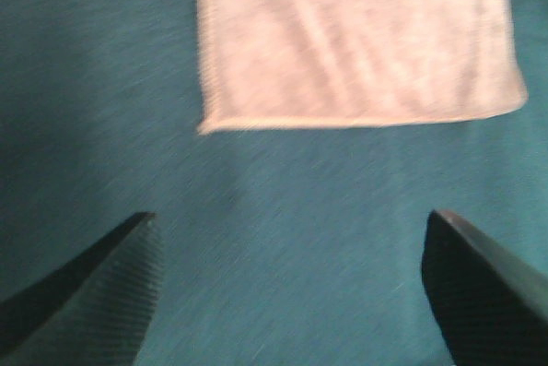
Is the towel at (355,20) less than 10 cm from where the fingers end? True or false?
false

